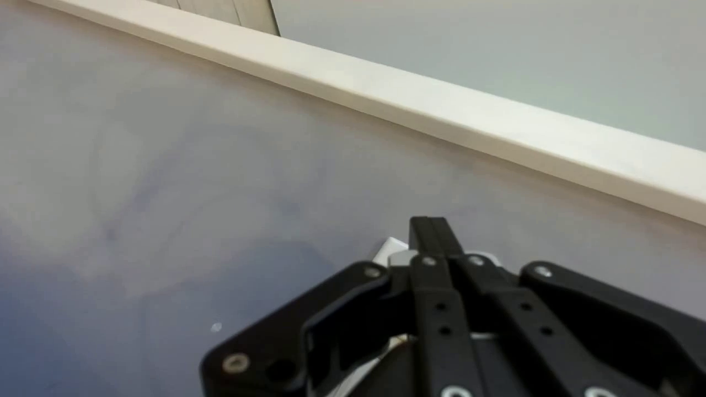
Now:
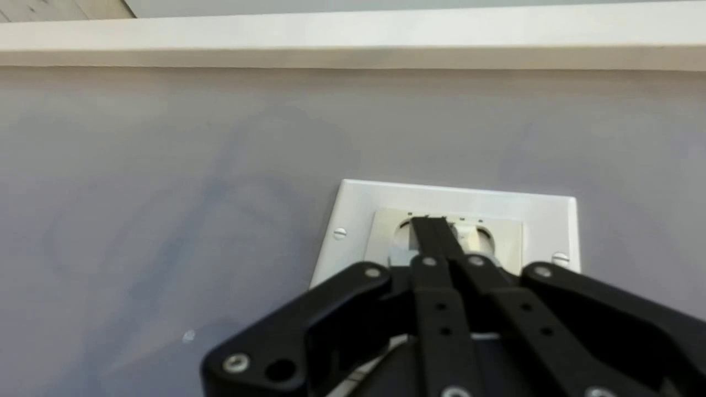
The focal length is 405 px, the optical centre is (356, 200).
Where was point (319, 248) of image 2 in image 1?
hidden
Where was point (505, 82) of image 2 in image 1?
[572, 196]
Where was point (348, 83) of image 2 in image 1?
[426, 149]
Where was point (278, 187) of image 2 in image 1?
[333, 223]
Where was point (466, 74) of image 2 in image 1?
[538, 175]
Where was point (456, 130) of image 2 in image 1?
[509, 227]
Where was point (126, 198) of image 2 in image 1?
[210, 188]
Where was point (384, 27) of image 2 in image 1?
[476, 109]
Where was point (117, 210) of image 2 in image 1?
[200, 196]
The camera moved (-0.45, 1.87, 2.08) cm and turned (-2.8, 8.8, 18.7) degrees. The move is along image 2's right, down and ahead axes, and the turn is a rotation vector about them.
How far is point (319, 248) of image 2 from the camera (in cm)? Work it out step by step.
Match in image 1: hidden, so can't triangulate
Depth by eye ≈ 19.1 cm
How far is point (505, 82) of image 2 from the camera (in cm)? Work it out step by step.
Match in image 1: (572, 196)
Lens distortion: small
With the camera's turn undone = (572, 196) rotated by (2.8, -8.8, -18.7) degrees = (485, 122)
Parallax in y = 122 - 82 = 40 px
Pixels from centre = 122 - 200 = -78 px
Depth = (focal length × move down - pixels from centre × move ahead) / parallax = (405 × 1.87 - (-78) × 2.08) / 40 = (757.35 - (-162.24)) / 40 = 919.59 / 40 = 23.0 cm
